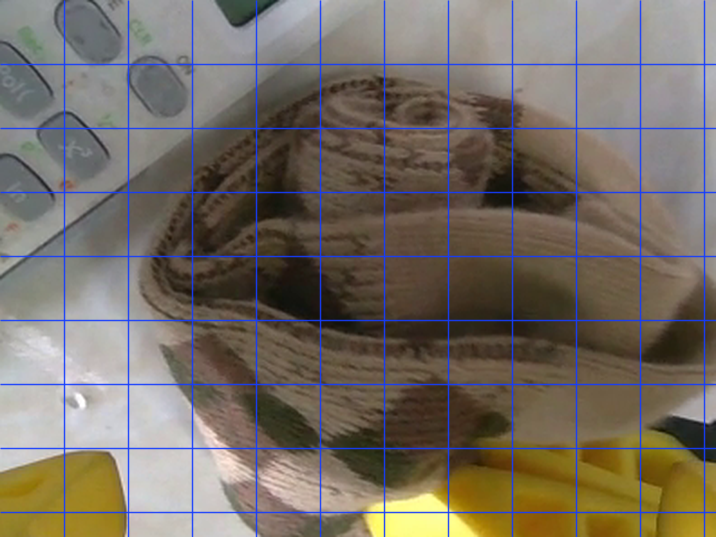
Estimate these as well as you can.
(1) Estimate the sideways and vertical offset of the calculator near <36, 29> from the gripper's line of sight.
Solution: Move 1.7 inches to the left and 2.2 inches up.
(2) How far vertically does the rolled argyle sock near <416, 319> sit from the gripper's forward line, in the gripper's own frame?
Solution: 0.6 inches up.
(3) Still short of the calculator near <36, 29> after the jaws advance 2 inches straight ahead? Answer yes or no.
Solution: no
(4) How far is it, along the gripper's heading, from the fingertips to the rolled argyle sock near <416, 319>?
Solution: Roughly 0.7 inches ahead of the tips.
